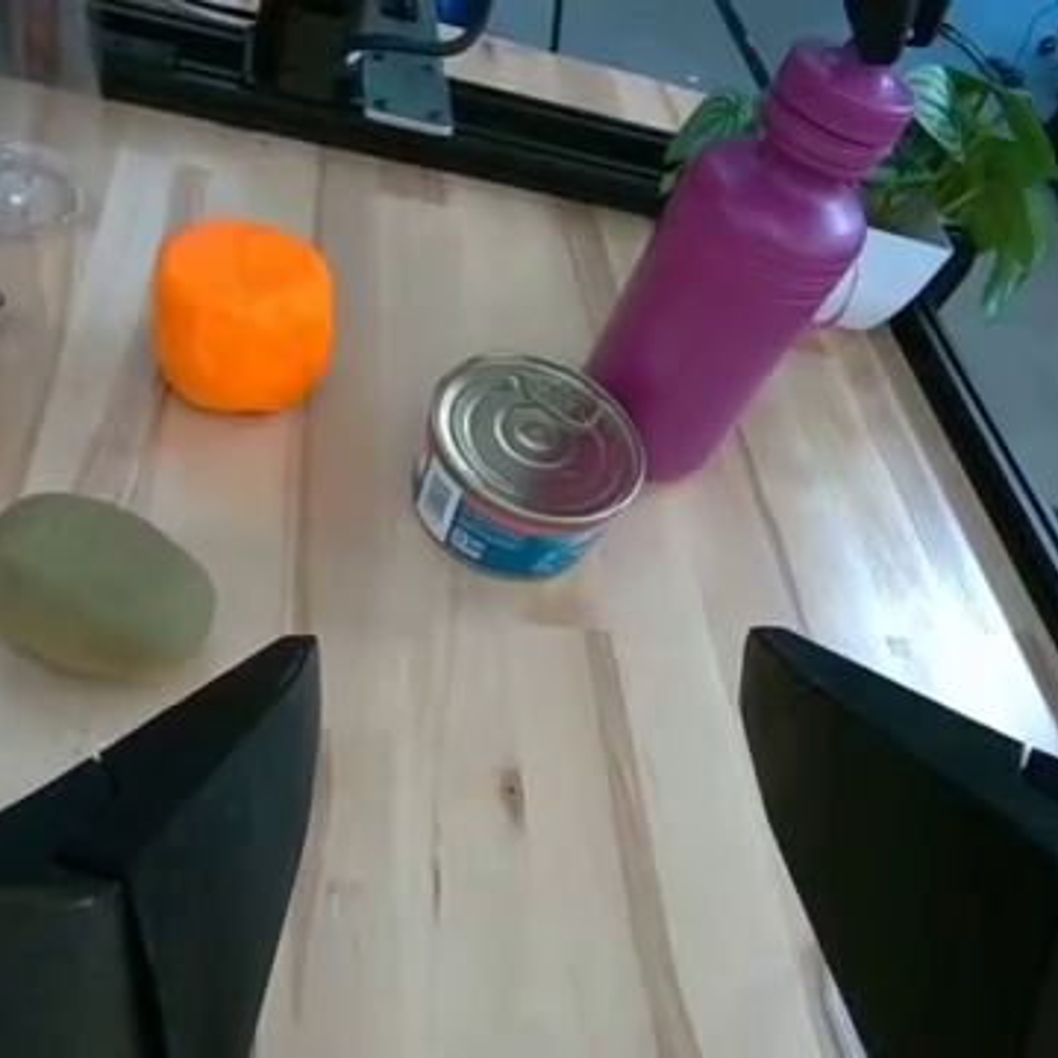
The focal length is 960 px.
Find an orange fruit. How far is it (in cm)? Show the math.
Location: (242, 327)
Endpoints: (240, 221), (240, 409)
Size in the image = 409 − 221 = 188 px
Actual size ≈ 7.3 cm
Depth = focal length × actual size / size in the image = 960 × 7.3 / 188 = 37.3 cm
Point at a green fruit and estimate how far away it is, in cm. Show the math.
Location: (92, 586)
Endpoints: (58, 665), (127, 512)
Size in the image = √((127 − 58)² + (665 − 512)²) = 168 px
Actual size ≈ 4.9 cm
Depth = focal length × actual size / size in the image = 960 × 4.9 / 168 = 28.0 cm
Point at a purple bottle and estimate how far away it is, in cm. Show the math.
Location: (756, 239)
Endpoints: (668, 201), (817, 305)
Size in the image = √((817 − 668)² + (305 − 201)²) = 182 px
Actual size ≈ 6.7 cm
Depth = focal length × actual size / size in the image = 960 × 6.7 / 182 = 35.3 cm
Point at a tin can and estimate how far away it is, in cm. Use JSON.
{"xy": [530, 471], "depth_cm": 35.6}
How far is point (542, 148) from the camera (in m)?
0.564
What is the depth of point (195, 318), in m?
0.348
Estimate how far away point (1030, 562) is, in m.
0.465
